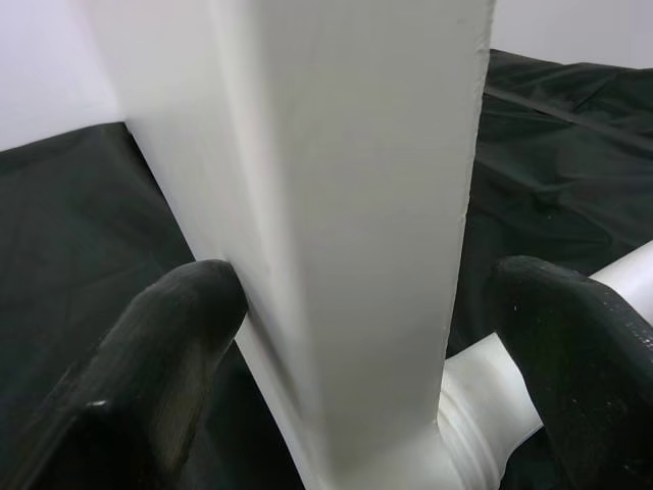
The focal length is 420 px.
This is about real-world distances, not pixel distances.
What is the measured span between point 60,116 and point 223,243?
0.433 metres

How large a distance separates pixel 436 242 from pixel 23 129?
19.30 inches

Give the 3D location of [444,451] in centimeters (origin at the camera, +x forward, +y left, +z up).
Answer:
(11.8, -3.2, -5.9)

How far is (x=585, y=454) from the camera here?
66mm

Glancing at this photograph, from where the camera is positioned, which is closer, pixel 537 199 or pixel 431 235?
pixel 431 235

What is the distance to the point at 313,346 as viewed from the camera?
0.248 ft

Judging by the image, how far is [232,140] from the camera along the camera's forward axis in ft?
0.200

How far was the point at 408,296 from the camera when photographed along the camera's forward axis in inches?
3.10

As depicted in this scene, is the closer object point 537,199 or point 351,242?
point 351,242

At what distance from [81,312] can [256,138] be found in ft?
0.736

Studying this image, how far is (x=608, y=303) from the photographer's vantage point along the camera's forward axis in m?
0.068

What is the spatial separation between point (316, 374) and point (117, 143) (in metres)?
0.414

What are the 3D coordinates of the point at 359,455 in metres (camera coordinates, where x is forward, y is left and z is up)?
(0.105, -0.007, -0.054)

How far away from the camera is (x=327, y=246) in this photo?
0.214ft

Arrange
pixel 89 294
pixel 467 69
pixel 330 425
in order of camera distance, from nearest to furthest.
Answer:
pixel 467 69, pixel 330 425, pixel 89 294

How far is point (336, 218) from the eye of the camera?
0.063 metres

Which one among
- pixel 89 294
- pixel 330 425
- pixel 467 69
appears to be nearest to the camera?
pixel 467 69

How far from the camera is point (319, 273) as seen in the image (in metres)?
0.067

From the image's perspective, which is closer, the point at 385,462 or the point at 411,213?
the point at 411,213

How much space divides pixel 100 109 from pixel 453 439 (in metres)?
0.463

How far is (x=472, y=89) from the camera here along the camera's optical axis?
0.062 metres

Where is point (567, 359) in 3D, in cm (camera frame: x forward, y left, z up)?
(7.0, -4.0, -1.9)
